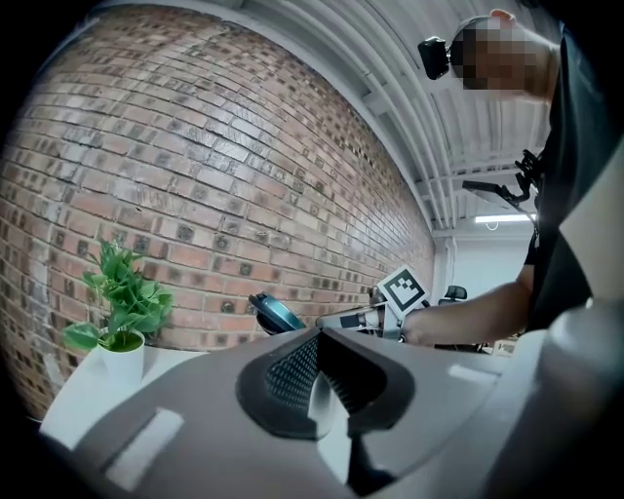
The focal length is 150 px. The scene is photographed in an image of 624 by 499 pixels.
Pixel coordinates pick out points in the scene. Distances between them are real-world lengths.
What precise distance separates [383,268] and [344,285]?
0.476 m

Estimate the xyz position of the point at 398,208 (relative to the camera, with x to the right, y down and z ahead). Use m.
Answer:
(0.808, -0.416, 1.276)

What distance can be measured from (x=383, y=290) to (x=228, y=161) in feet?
1.825

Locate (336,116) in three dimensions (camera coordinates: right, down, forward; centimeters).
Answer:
(14.2, -85.2, 73.1)

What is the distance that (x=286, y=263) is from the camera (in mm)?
540

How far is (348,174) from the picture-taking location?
782mm

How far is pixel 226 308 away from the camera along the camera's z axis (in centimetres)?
40.3

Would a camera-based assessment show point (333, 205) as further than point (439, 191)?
No

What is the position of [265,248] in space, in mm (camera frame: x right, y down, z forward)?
(-167, -11, 490)

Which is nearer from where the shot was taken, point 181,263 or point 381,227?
point 181,263

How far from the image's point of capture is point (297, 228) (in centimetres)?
57.2

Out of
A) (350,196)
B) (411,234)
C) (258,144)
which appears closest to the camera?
(258,144)

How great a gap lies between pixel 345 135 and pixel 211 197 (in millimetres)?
860

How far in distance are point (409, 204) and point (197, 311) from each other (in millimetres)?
2026

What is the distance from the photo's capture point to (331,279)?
2.276ft

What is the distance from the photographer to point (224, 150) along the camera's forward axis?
38.4cm

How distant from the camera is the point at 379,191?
3.373 feet

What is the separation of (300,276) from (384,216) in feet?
2.813

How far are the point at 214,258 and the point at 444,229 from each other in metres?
3.643

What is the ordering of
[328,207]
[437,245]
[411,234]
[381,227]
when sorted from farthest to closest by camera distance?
[437,245] → [411,234] → [381,227] → [328,207]

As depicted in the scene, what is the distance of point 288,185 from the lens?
1.773 ft

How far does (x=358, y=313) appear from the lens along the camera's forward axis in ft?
0.745

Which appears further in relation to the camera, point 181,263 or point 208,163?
point 208,163
